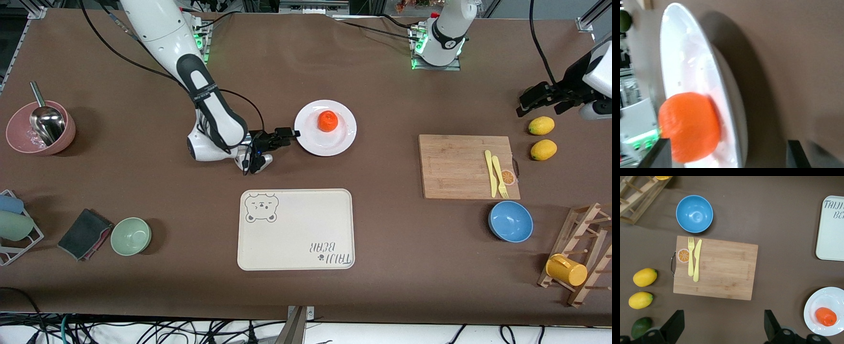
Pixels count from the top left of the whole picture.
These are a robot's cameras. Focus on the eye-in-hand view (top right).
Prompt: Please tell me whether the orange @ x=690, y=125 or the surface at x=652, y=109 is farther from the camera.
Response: The more distant is the surface at x=652, y=109.

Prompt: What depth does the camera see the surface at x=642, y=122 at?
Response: That's 75.8 centimeters.

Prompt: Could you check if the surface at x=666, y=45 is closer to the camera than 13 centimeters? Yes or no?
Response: No

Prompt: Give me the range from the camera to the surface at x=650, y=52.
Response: I'd say 64.6 centimeters.

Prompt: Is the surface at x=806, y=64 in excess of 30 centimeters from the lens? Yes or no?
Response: No

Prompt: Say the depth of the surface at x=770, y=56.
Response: Depth: 16.8 centimeters.

